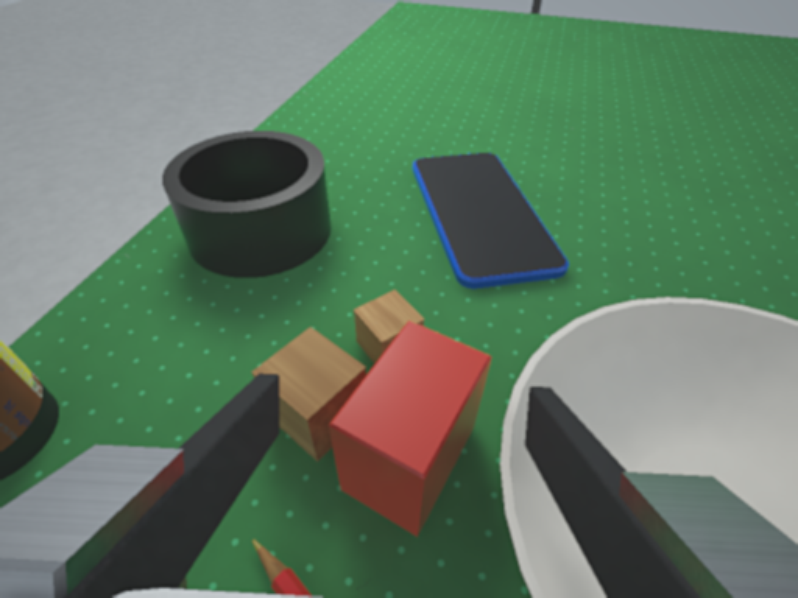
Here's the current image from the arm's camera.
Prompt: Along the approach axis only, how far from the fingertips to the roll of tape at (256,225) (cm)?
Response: 10.1 centimeters

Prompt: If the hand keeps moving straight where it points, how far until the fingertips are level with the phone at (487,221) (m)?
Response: 0.160 meters

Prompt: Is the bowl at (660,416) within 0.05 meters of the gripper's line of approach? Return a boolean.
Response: false

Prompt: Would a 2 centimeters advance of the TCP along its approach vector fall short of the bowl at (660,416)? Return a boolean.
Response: true

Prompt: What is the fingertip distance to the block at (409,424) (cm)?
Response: 1.0 centimeters

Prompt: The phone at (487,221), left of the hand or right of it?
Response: right

